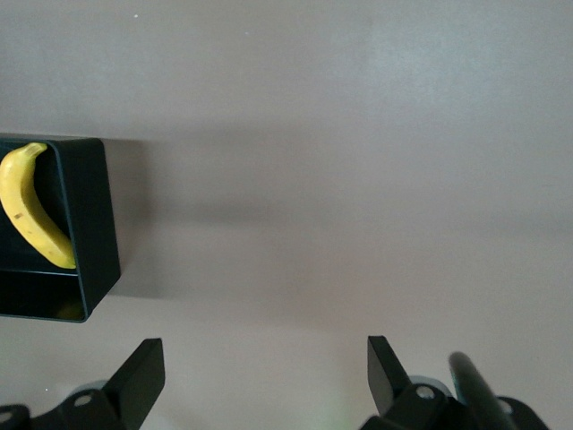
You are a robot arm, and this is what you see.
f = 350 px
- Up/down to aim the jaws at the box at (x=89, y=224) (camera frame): up
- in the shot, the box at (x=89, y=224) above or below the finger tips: above
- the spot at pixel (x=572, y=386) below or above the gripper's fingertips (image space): below
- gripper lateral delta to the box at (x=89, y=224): left: 24.9 centimeters
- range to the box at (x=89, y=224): 45.4 centimeters
